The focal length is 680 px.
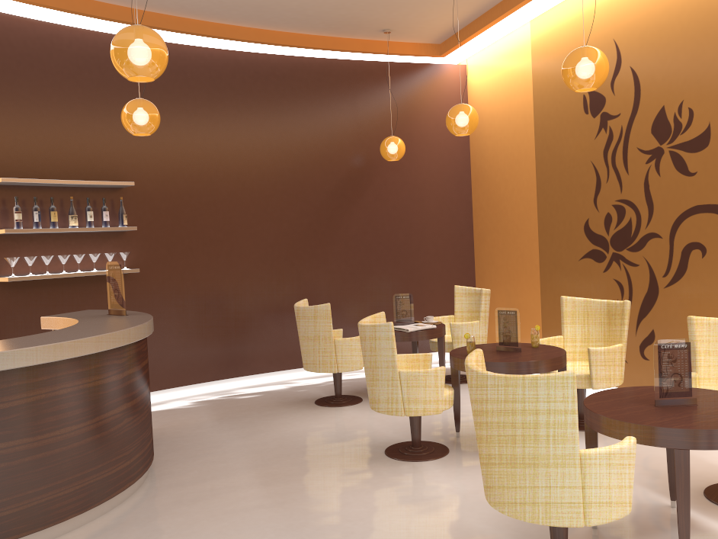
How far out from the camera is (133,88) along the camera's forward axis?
22.9 feet

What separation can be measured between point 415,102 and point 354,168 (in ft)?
3.94

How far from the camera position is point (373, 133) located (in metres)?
8.39

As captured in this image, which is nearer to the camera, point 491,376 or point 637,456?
point 491,376

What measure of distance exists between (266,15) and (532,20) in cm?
285

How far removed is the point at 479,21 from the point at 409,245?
9.06ft

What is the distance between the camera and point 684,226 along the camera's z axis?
5.43 metres

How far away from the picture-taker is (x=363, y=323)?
488cm

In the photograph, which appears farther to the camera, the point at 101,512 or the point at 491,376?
the point at 101,512

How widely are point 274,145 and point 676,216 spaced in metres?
4.40

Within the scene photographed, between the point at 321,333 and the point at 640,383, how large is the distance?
2901mm

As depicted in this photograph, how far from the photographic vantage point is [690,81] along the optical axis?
17.3 feet

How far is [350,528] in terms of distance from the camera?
3734 mm

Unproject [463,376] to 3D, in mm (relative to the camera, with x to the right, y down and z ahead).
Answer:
(1168, 1189, 7548)

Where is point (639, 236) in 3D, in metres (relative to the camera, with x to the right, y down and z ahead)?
(2.45, -0.29, 5.92)

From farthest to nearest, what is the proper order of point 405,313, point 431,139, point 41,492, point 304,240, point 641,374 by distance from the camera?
point 431,139, point 304,240, point 405,313, point 641,374, point 41,492

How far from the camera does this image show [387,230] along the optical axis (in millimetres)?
8478

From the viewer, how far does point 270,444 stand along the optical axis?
5369 mm

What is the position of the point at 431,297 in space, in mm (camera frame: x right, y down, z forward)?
(937, 363, 8708)

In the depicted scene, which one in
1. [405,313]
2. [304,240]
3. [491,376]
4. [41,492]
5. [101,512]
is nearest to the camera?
[491,376]

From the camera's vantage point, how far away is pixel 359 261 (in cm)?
835

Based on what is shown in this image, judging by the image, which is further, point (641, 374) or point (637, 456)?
point (641, 374)

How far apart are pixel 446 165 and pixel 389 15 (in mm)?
2144
